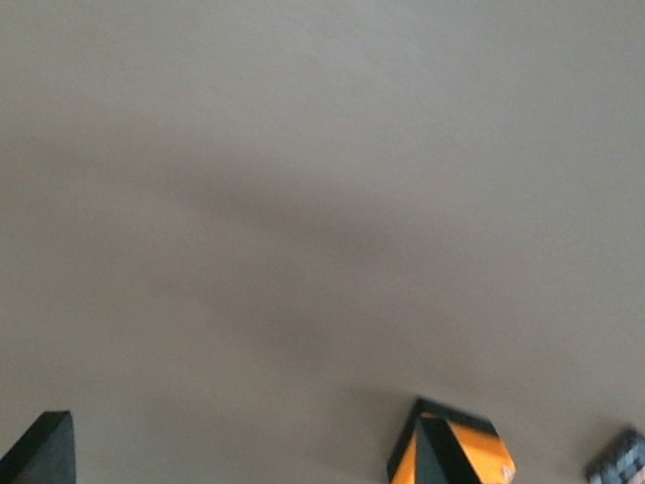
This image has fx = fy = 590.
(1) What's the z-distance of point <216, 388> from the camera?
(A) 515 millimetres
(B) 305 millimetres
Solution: A
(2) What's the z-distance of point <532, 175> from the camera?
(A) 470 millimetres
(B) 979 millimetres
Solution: A
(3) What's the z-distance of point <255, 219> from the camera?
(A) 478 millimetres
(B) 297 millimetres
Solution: A
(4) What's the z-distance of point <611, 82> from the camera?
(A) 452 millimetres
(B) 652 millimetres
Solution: A
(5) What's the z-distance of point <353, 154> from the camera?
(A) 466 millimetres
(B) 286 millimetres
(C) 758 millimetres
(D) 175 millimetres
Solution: A
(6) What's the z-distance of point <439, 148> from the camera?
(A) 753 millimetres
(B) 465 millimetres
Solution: B
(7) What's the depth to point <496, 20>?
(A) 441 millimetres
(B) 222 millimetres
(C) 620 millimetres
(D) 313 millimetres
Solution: A
